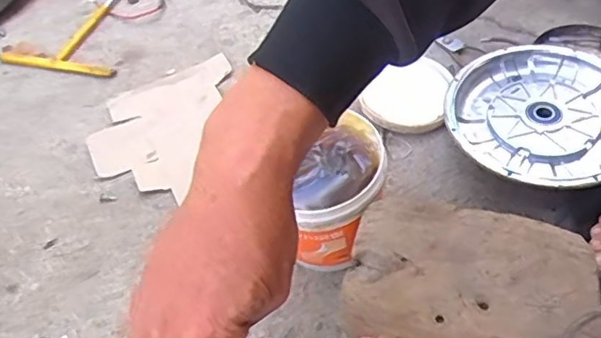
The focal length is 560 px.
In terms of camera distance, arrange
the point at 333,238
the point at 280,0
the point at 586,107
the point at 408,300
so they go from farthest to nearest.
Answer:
the point at 280,0 > the point at 586,107 > the point at 333,238 > the point at 408,300

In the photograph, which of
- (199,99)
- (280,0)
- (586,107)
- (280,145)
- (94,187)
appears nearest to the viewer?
(280,145)

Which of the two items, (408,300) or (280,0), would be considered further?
(280,0)

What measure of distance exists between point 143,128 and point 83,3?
0.297 m

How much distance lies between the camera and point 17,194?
2.223 ft

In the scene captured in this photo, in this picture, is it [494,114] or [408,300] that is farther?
[494,114]

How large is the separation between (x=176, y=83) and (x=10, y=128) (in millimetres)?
199

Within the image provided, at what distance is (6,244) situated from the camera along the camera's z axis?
64.2cm

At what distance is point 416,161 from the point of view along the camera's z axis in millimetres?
624

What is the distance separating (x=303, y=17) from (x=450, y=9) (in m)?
0.087

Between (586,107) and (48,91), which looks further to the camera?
(48,91)

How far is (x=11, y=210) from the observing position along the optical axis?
2.185 feet

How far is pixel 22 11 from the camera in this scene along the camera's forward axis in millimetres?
887

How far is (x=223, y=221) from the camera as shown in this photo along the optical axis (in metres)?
0.297

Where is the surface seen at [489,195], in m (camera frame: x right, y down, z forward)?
(0.205, 0.028, 0.583)

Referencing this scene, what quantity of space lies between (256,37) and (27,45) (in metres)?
0.314

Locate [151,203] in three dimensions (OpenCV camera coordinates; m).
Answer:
(-0.155, 0.035, 0.643)

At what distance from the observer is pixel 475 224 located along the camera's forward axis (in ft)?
1.451

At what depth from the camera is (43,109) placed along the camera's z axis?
758 mm

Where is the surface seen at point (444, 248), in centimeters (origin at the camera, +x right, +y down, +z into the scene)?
(11.5, 6.2, 43.4)

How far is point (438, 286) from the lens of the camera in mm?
418

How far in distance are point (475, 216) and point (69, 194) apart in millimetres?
455

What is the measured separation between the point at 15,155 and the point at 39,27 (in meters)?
0.248
